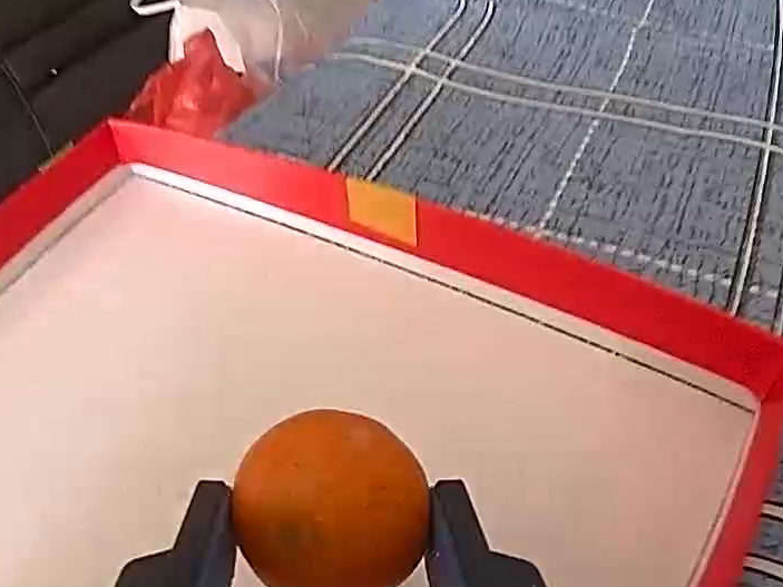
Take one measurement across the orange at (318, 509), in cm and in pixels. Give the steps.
Actual size: about 3.2 cm
Edge pixels: (233, 509), (428, 509)
Apparent size = 428 - 233 = 195 px
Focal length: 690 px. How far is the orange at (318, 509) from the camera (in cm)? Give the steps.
Depth = focal length * actual size / apparent size = 690 * 3.2 / 195 = 11.3 cm
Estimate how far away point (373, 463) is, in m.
0.108
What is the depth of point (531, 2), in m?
0.304
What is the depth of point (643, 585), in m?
0.134
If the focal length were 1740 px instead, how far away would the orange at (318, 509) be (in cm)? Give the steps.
Depth = focal length * actual size / apparent size = 1740 * 3.2 / 195 = 28.6 cm
